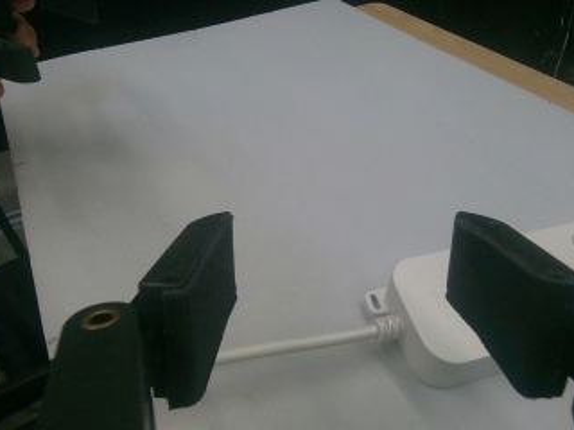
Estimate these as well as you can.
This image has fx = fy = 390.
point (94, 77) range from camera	44.6 cm
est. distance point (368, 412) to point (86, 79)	44.2 cm
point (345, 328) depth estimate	23.4 cm
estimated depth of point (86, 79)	44.3 cm
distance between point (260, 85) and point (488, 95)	25.1 cm
